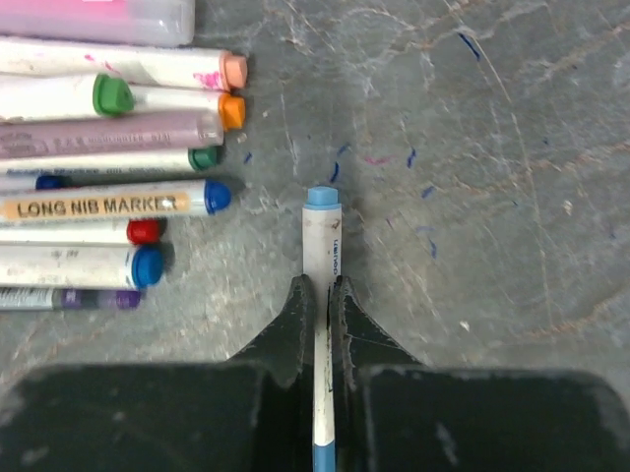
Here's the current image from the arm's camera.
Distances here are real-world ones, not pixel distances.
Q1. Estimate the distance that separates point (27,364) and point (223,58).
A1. 14.1 centimetres.

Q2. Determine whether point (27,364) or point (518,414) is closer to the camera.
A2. Point (518,414).

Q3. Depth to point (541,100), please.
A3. 14.6 centimetres.

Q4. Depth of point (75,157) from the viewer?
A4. 13.9 centimetres.

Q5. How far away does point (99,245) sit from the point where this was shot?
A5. 15.2 centimetres.

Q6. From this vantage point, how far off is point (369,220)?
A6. 15.5 centimetres.

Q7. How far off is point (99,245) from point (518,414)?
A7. 15.1 centimetres.

